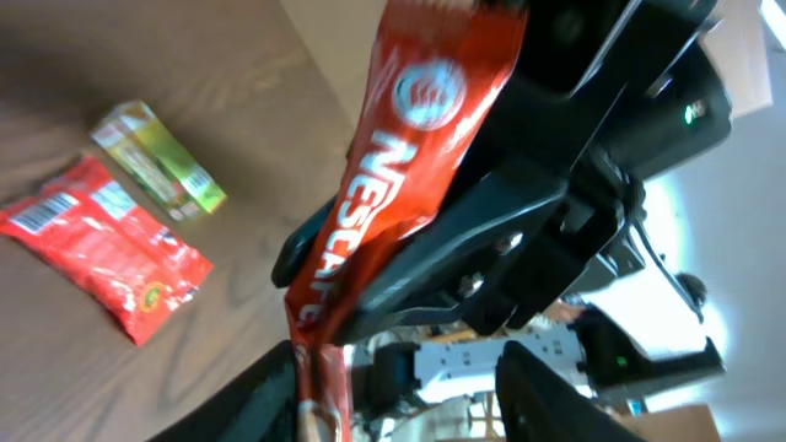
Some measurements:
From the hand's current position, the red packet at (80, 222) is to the left.
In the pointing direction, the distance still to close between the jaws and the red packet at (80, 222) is 23.9 cm.
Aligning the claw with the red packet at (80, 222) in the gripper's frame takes 27.8 cm left and 8.2 cm down.
